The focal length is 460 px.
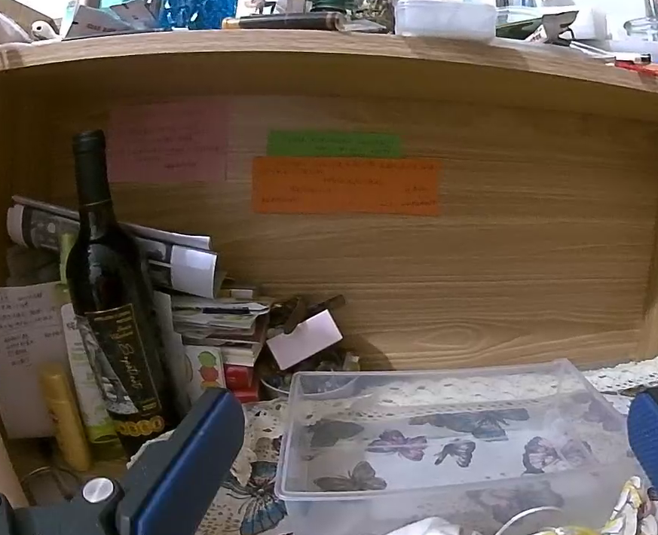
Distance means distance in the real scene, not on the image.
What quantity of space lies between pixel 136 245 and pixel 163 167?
0.163 metres

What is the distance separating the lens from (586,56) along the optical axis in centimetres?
27.3

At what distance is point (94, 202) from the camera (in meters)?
0.325

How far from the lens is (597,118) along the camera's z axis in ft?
1.593

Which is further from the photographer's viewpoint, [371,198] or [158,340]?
[371,198]

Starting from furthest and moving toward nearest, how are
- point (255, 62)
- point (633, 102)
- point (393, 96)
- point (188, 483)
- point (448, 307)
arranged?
point (448, 307) > point (393, 96) > point (633, 102) > point (255, 62) > point (188, 483)

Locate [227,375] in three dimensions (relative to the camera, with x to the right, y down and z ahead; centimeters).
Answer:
(-10.1, 10.2, 43.3)

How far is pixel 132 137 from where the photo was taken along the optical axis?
0.483m

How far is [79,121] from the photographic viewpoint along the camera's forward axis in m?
0.472

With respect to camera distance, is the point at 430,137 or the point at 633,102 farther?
the point at 430,137

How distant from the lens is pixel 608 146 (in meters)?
0.495

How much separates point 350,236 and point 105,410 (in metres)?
0.321

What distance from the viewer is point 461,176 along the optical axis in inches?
19.90

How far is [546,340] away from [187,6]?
0.557 metres

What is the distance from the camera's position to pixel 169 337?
0.397 metres

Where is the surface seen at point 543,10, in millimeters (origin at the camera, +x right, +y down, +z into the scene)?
(140, -182, 261)

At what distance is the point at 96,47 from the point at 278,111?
248 millimetres

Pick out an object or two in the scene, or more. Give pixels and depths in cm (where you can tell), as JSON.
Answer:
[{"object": "wooden shelf", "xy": [360, 68]}, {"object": "clear plastic box", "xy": [436, 437]}, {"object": "dark wine bottle", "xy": [109, 292], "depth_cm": 33.1}]
